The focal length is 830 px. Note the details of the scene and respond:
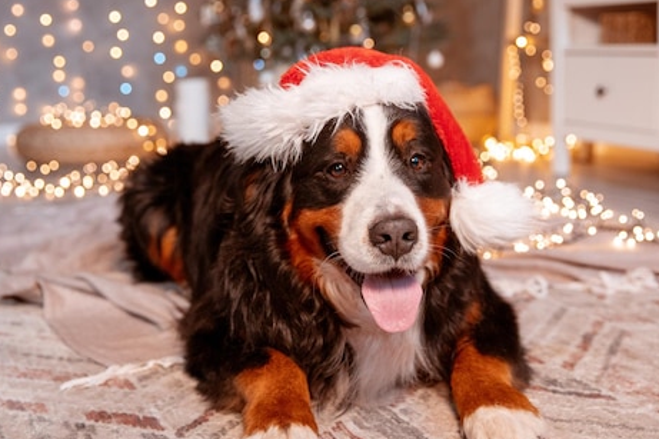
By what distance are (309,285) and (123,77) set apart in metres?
5.62

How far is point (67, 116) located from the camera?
5.67 meters

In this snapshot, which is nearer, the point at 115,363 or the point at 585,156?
the point at 115,363

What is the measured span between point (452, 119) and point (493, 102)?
4.29 meters

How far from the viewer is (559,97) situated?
4.83 meters

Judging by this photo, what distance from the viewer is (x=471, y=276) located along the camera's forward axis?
6.13 ft

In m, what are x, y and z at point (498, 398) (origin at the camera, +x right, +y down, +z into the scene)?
(0.33, 0.35, 1.62)

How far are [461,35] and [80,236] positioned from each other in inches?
165

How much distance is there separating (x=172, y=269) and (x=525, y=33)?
398 cm

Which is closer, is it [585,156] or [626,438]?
[626,438]

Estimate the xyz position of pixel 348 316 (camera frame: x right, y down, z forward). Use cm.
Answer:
(4, 21, 181)

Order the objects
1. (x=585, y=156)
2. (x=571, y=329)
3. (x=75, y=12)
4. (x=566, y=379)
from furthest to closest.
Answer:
(x=75, y=12)
(x=585, y=156)
(x=571, y=329)
(x=566, y=379)

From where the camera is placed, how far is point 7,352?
7.41ft

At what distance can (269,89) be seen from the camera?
1848 mm

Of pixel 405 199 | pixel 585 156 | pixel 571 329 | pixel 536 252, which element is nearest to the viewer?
pixel 405 199

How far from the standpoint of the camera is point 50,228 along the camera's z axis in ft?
12.0

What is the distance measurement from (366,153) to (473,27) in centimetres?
518

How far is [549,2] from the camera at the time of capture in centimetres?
518

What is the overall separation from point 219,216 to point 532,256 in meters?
1.37

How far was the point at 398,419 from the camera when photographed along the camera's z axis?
1.78 meters

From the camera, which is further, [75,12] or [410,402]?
[75,12]

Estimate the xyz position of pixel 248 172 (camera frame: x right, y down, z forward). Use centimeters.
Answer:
(-18, -10, 184)

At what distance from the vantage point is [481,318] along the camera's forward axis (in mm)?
1895
